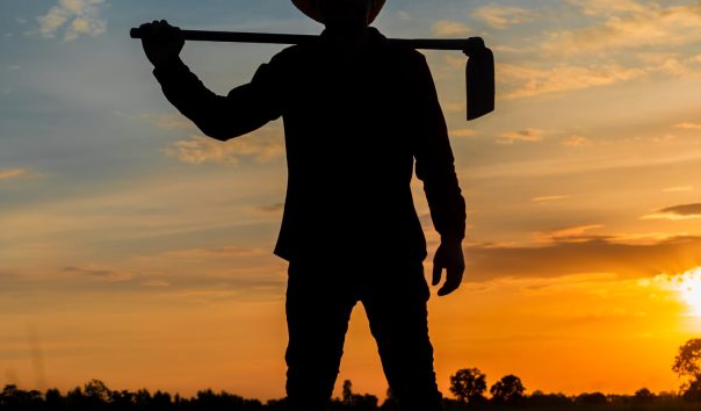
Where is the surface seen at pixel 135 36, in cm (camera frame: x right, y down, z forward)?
(-104, -81, 508)

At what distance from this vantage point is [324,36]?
4.95 metres

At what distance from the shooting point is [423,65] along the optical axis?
4.91 m

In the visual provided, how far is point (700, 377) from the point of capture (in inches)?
2900

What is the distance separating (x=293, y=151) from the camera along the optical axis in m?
4.81

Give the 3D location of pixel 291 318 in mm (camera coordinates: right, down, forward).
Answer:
(-258, 497, 4641)

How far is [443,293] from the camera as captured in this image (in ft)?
16.0

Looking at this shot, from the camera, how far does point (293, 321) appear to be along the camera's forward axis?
15.2 ft

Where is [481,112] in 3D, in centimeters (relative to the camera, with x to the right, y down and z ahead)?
(70, -50, 563)

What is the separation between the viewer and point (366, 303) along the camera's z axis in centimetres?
468

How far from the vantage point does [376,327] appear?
4644 mm

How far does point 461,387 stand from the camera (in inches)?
2523
